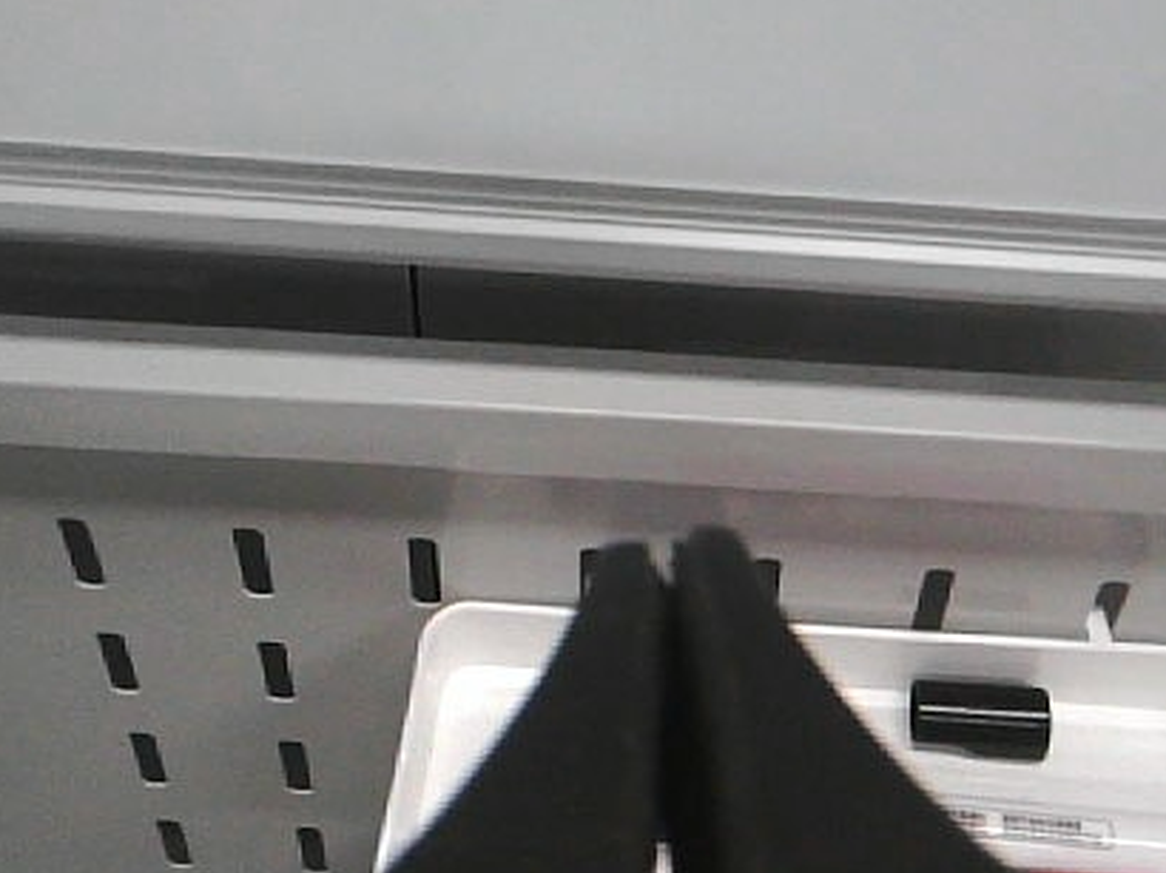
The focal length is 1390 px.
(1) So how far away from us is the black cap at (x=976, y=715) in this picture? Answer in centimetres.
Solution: 33.2 centimetres
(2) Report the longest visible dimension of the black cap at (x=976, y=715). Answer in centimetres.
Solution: 3.3 centimetres
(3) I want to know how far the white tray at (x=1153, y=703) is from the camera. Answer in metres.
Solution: 0.338 metres
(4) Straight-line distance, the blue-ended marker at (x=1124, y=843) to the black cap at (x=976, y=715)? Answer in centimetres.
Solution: 4.2 centimetres
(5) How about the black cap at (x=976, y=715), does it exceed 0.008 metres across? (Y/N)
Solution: Y
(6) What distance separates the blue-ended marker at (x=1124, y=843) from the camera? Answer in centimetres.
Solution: 30.5 centimetres
